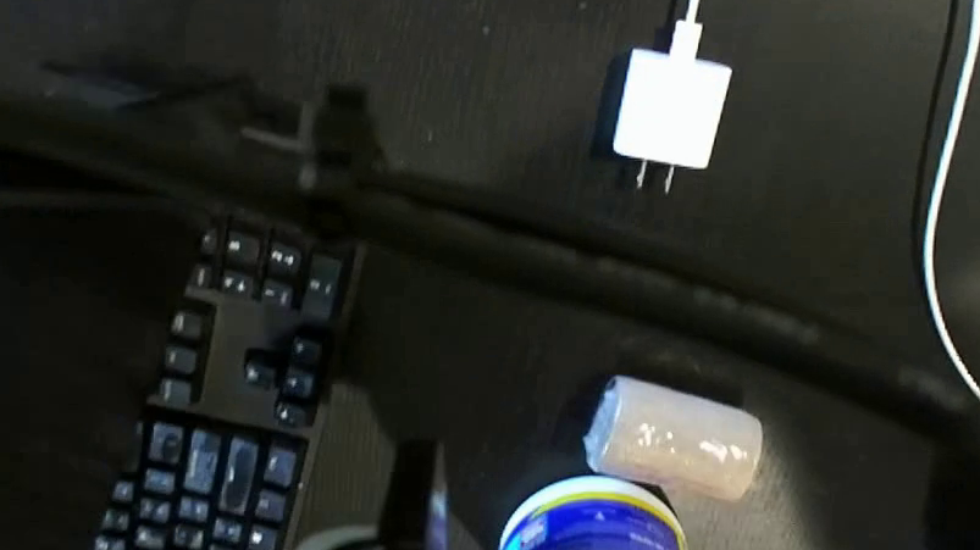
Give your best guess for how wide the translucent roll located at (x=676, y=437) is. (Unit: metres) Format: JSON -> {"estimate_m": 0.05}
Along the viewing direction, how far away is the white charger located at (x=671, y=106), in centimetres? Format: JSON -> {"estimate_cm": 39}
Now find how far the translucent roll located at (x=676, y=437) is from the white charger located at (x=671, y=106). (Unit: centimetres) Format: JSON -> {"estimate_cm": 15}
